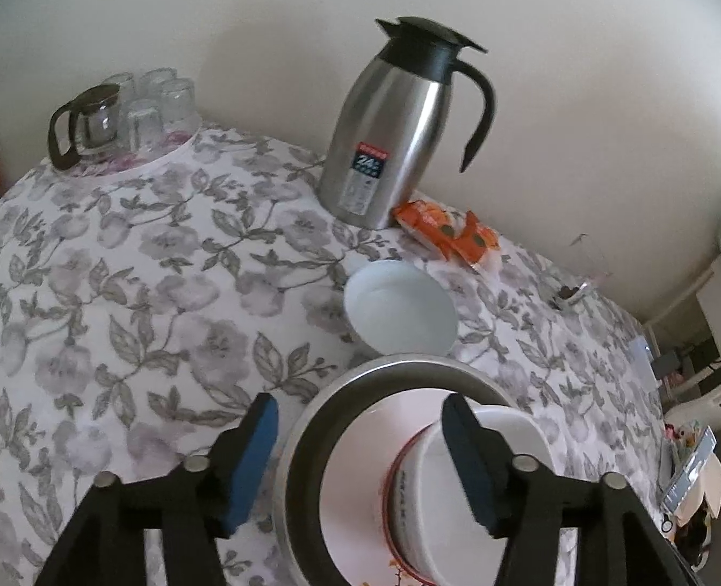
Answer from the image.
How do pixel (370, 196) and pixel (520, 182) compare, which is closer to the camera? Reply in plain English.

Checking pixel (370, 196) against pixel (520, 182), the one with less depth is pixel (370, 196).

How do pixel (295, 446) and pixel (280, 263) compare, which is closer to the camera? Reply in plain English.

Checking pixel (295, 446) against pixel (280, 263), the one with less depth is pixel (295, 446).

How do pixel (336, 456) and pixel (393, 498) compare, which is closer to the camera? Reply in plain English.

Checking pixel (336, 456) against pixel (393, 498), the one with less depth is pixel (393, 498).

Distance of pixel (410, 271) from camera < 200mm? Return a boolean.

False

Using depth, how far is pixel (520, 182) from pixel (410, 271)? Reply in plain English.

The direct distance between pixel (520, 182) and pixel (410, 271) works out to 323mm.

What's the length of the vector from pixel (393, 498) to pixel (370, 196)? Reply in plain English.

As the crow flies, pixel (393, 498) to pixel (370, 196) is 332mm.

